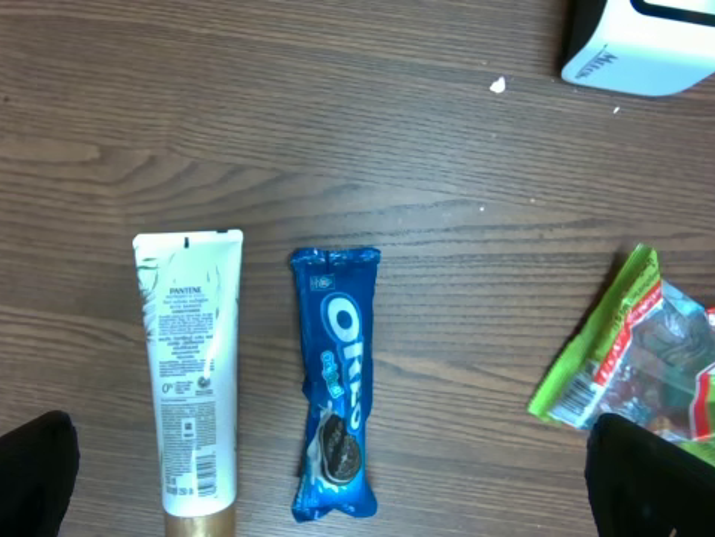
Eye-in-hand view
- Am I to the right of the tube at pixel (189, 261), meaning I should slide left?
A: No
B: Yes
- B
- From the wrist camera view, how far is the blue Oreo pack at pixel (334, 275) from the fingertips?
A: 12.3 cm
B: 3.3 cm
C: 23.5 cm
D: 6.4 cm
- C
- Is the tool tip left of the packet at pixel (669, 363)?
A: Yes
B: No
- A
- From the fingertips, how far forward (along the gripper axis) is the packet at pixel (669, 363)?
A: 40.8 cm
B: 6.6 cm
C: 22.3 cm
D: 12.1 cm
- C
